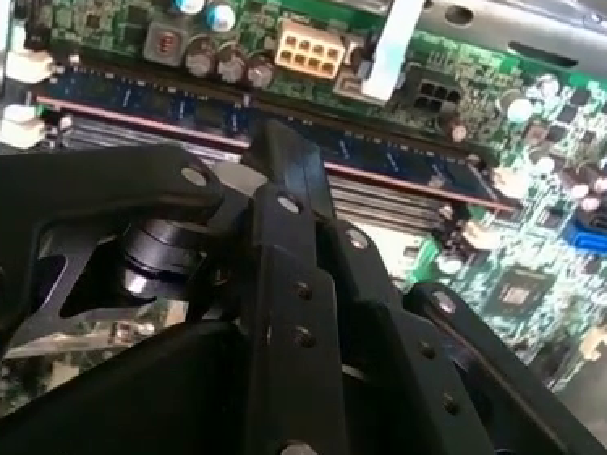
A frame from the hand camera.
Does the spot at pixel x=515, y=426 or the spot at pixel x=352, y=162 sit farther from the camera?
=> the spot at pixel x=352, y=162
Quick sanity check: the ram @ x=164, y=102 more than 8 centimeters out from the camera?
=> yes
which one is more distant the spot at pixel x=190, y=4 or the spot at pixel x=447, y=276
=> the spot at pixel x=447, y=276
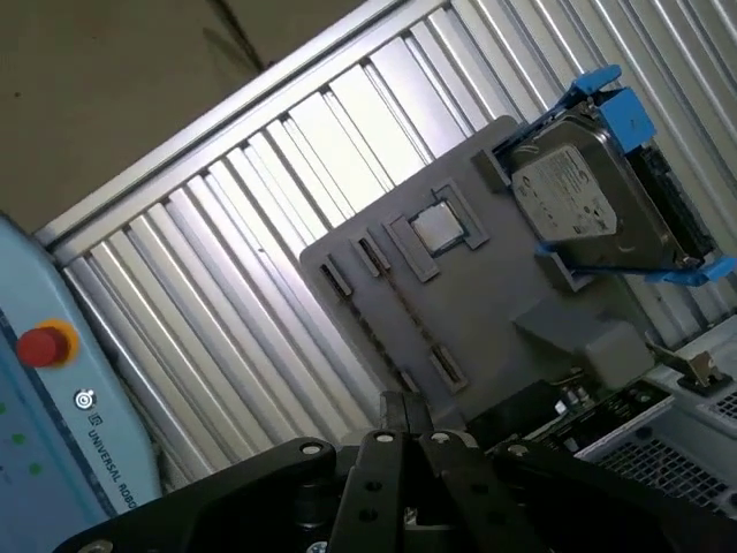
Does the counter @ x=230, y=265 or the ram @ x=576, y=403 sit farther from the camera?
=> the counter
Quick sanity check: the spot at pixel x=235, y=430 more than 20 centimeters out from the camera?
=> yes
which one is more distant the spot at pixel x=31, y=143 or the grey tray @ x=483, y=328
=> the spot at pixel x=31, y=143
